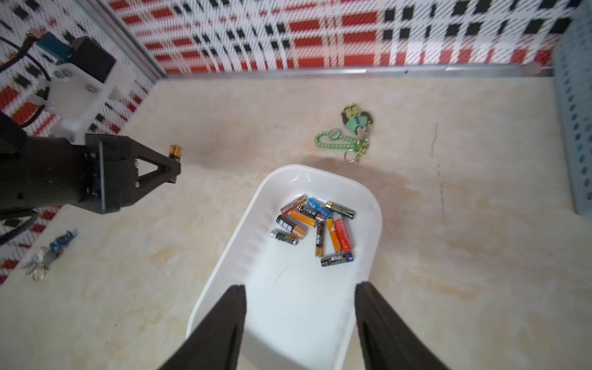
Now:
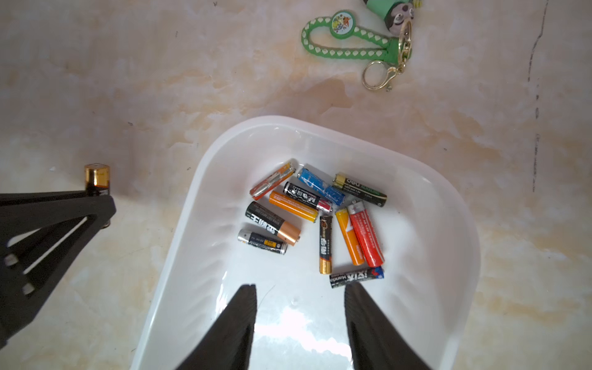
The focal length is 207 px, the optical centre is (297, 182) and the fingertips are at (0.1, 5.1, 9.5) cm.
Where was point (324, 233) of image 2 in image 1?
[319, 231]
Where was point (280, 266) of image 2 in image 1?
[293, 252]
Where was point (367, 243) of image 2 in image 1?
[342, 236]
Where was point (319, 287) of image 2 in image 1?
[315, 266]
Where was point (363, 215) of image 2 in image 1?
[341, 221]
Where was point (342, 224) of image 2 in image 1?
[329, 226]
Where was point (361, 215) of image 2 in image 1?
[339, 221]
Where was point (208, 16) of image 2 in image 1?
[272, 132]
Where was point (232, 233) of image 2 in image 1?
[267, 232]
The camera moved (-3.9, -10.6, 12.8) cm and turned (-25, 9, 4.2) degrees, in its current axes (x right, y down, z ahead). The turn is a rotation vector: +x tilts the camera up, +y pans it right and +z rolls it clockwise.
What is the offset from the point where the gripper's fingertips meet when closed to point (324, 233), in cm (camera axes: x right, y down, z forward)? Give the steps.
Match in image 1: (319, 231)
Lens distortion: small
With the camera's turn undone = (319, 231) rotated by (25, -9, -4.2) degrees = (286, 139)
Parallax in y = 139 - 233 = -94 px
Pixels from centre = 139 - 182 = -43 px
Depth = (focal length · move down - pixels from centre · move ahead) / parallax = (207 · (-10.6) - (-43) · 12.8) / (-94) = (-2194.2 - (-550.4)) / (-94) = -1643.8 / (-94) = 17.5 cm
Right of the camera ≈ 2.2 cm
Down from the camera ≈ 4.0 cm
From the fingertips = (right, down, depth) - fingertips = (2.2, 4.0, 17.5) - (0.1, 5.1, 9.5) = (2.1, -1.1, 8.0) cm
Between the fingers? no
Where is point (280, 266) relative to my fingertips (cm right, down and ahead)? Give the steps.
Match in image 1: (293, 252)
Lens distortion: small
With the camera's turn undone = (293, 252) rotated by (25, -9, -4.2) degrees = (262, 161)
Parallax in y = 161 - 266 = -105 px
Pixels from centre = 161 - 182 = -21 px
Depth = (focal length · move down - pixels from centre · move ahead) / parallax = (207 · (-10.6) - (-21) · 12.8) / (-105) = (-2194.2 - (-268.8)) / (-105) = -1925.4 / (-105) = 18.3 cm
Right of the camera ≈ -1.5 cm
Down from the camera ≈ 6.9 cm
From the fingertips = (right, down, depth) - fingertips = (-1.5, 6.9, 18.3) - (0.1, 5.1, 9.5) = (-1.6, 1.8, 8.8) cm
Between the fingers? no
